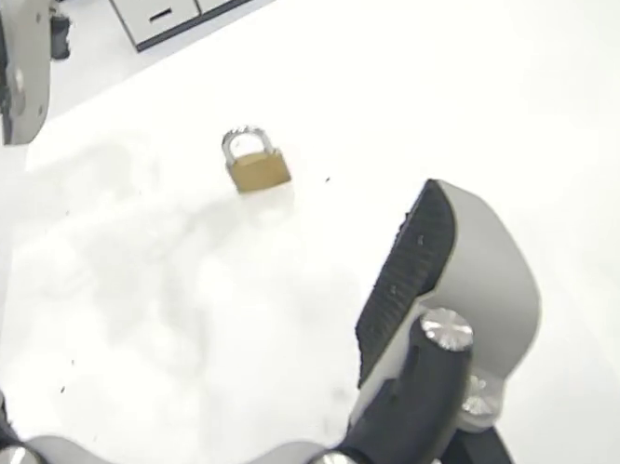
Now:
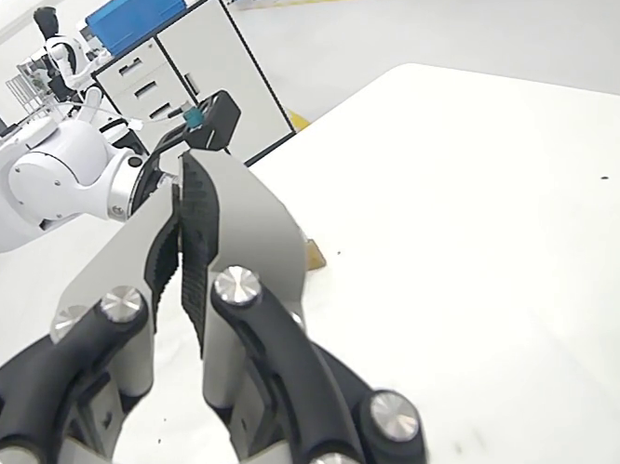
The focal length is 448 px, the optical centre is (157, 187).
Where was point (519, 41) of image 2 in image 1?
out of view
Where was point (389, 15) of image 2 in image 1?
out of view
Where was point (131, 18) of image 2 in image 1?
out of view
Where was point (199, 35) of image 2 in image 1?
out of view
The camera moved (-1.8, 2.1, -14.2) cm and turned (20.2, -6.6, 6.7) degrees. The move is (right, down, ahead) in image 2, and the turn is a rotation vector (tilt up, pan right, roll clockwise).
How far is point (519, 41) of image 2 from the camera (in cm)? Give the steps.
Same point in image 1: out of view, so can't triangulate
Depth by eye ≈ 183.3 cm
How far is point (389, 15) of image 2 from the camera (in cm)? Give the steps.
Same point in image 1: out of view, so can't triangulate
Depth by eye ≈ 304.9 cm
